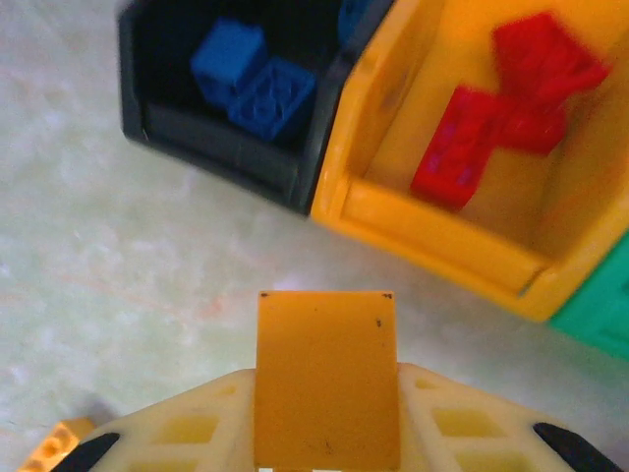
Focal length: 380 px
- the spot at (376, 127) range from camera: 203 mm.
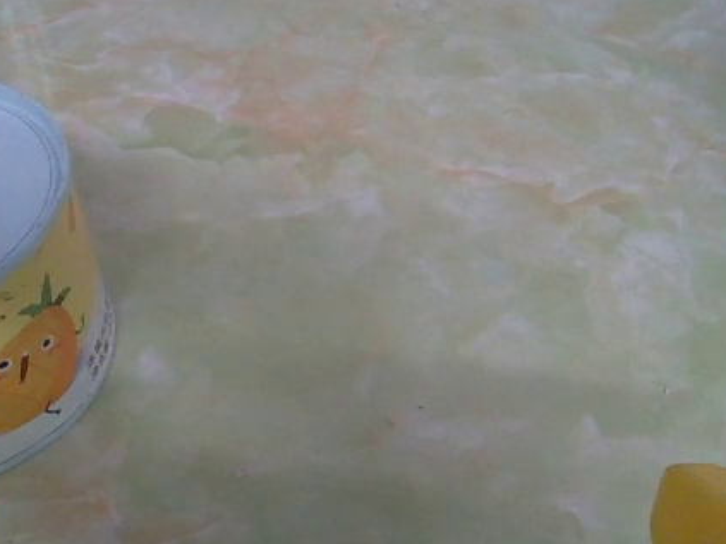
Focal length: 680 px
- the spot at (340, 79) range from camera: 266 mm.
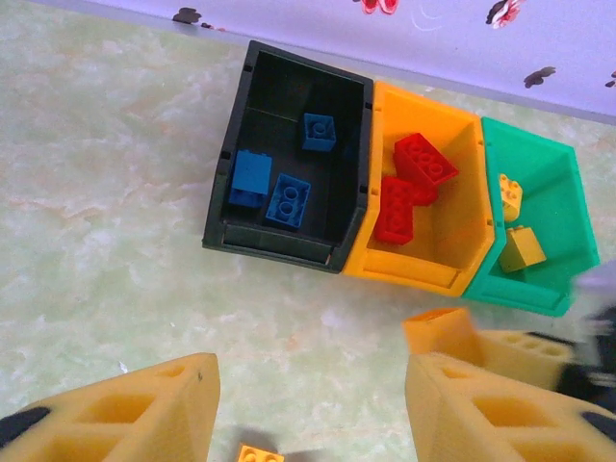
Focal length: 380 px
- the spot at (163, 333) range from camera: 298 mm.
